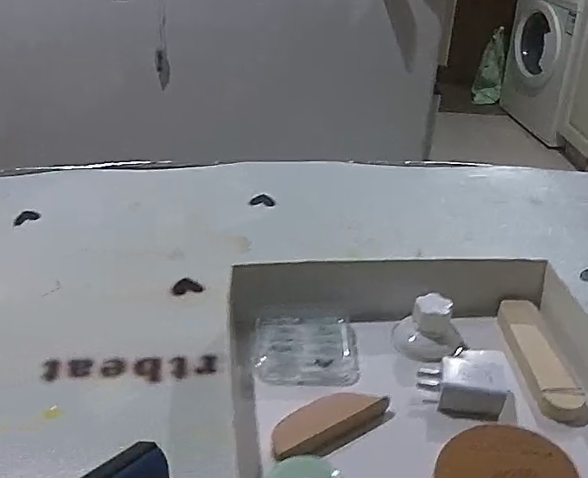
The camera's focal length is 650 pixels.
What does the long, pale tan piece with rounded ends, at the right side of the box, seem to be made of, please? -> It seems to be made of wood.
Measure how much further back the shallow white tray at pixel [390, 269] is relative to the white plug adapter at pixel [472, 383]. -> 90 millimeters.
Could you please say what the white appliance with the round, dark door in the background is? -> A washing machine
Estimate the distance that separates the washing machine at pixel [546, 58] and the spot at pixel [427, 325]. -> 2747 millimeters.
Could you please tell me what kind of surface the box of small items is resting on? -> A white tabletop with dark hearts and lettering
